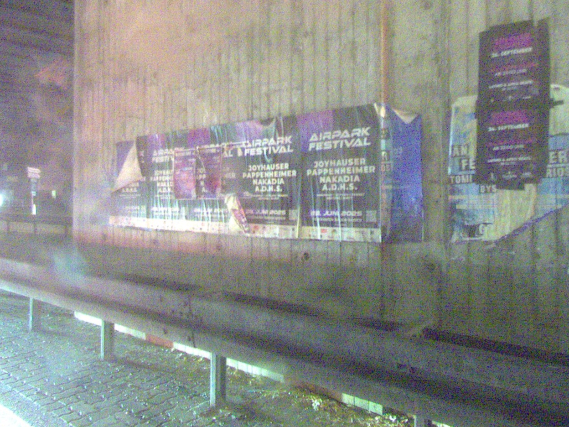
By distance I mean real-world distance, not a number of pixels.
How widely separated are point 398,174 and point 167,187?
2066 mm

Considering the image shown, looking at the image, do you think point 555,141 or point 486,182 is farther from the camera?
point 486,182

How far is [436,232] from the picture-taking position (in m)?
2.66

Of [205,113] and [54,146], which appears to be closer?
[205,113]

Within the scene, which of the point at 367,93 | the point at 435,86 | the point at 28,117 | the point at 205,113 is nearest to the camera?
the point at 435,86

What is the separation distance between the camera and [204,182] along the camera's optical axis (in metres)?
3.70

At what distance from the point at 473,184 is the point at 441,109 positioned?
452 mm

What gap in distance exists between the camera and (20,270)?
824 cm

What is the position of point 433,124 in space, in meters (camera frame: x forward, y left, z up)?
(2.65, -0.85, 0.50)

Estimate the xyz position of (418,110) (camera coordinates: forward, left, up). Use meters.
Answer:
(2.69, -0.78, 0.59)

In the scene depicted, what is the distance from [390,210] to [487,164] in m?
0.59

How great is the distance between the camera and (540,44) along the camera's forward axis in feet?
7.47

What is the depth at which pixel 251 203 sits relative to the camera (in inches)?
133

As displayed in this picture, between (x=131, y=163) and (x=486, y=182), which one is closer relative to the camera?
(x=486, y=182)

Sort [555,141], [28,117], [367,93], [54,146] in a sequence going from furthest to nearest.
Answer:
[28,117] > [54,146] > [367,93] > [555,141]

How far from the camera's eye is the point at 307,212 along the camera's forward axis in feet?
10.3

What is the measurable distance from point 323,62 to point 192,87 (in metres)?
1.27

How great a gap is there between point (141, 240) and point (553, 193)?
3.30m

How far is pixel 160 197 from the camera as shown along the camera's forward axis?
3.97 m

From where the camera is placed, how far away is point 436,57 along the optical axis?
103 inches

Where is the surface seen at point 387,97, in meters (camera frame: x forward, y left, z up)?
(2.76, -0.62, 0.69)

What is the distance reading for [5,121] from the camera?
2022 centimetres

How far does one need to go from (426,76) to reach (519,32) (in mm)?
503
